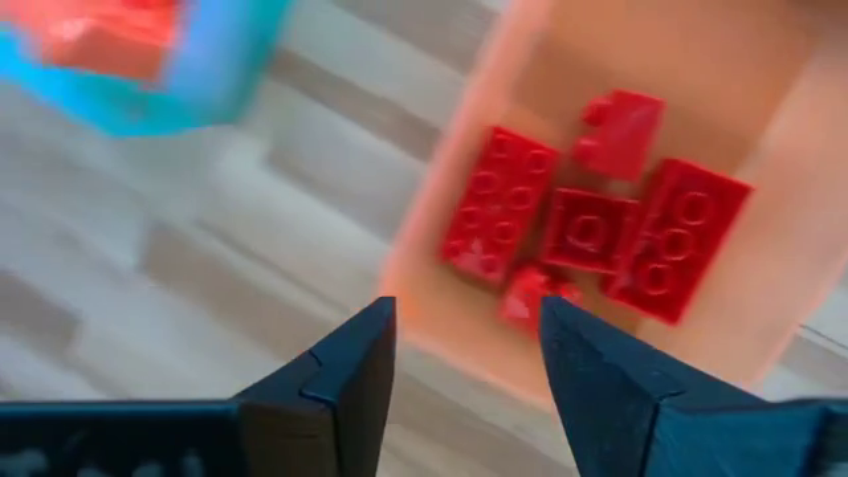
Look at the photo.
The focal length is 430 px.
[request] to point at the orange bin at (782,119) how must the gripper move in left right and up down
Measure in cm. Tell me briefly.
[reply] You'd go 13.5 cm right and 4.0 cm up.
[request] how far away is the orange bin at (782,119) from the camera in this shot
Measure in cm. Tell me briefly.
[reply] Around 17.8 cm.
